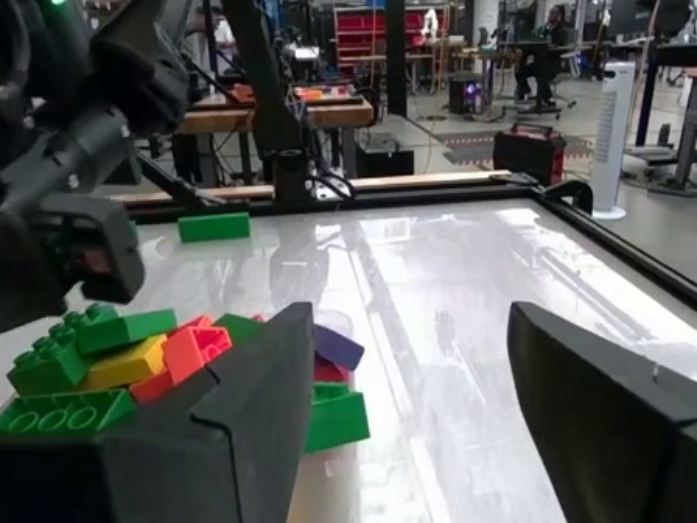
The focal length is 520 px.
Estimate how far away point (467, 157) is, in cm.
328.8
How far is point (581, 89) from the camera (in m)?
4.615
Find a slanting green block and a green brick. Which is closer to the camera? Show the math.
Slanting green block: at (226, 226), depth ≈ 67.5 cm
Green brick: at (105, 335), depth ≈ 24.2 cm
Comparison: 24.2 < 67.5
Answer: green brick
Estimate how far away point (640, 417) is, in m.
0.065
